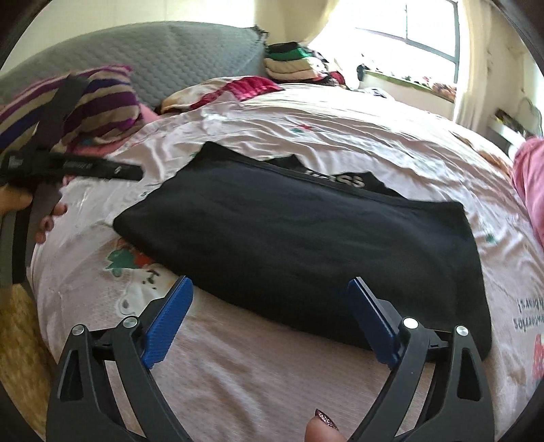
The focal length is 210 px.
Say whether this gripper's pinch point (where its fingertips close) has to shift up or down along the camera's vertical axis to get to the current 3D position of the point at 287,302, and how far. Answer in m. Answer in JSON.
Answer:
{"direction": "down", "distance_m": 0.024}

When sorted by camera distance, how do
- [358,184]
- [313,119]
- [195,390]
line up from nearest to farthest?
[195,390], [358,184], [313,119]

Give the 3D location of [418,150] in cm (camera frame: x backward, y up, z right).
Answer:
(-42.8, 19.4, 39.3)

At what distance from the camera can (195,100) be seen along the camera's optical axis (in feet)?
2.443

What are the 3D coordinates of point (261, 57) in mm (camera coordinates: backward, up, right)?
(-1438, 1479, -75)

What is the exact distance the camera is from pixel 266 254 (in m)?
0.176

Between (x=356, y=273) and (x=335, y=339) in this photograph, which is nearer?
(x=335, y=339)

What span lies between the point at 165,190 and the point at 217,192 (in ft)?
0.270

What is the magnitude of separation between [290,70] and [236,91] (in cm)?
106.2

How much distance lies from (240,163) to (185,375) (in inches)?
11.15

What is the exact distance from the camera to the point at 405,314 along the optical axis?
0.415 ft

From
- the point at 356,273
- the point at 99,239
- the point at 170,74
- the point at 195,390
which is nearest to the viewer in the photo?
the point at 195,390

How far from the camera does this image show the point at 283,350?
0.429 ft

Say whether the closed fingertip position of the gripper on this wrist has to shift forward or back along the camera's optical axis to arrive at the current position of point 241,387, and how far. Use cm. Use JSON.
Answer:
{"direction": "back", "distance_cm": 2.0}

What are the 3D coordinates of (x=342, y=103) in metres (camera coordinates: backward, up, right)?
(-0.839, 0.570, 0.343)

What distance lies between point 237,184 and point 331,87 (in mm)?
1563

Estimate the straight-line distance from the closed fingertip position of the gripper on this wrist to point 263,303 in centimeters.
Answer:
3.5

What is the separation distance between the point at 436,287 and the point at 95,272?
13.87 inches

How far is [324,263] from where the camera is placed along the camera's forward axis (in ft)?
0.555

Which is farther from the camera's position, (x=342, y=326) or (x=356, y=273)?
(x=356, y=273)

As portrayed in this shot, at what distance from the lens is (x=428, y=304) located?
12.9 cm

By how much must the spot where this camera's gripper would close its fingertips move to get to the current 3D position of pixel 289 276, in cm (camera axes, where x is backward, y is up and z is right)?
(-3.3, -0.6, 1.4)

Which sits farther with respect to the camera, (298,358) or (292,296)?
(292,296)

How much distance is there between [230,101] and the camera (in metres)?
0.679

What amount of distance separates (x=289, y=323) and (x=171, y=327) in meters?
0.091

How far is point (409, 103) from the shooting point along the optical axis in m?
1.891

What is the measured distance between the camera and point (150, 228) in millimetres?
204
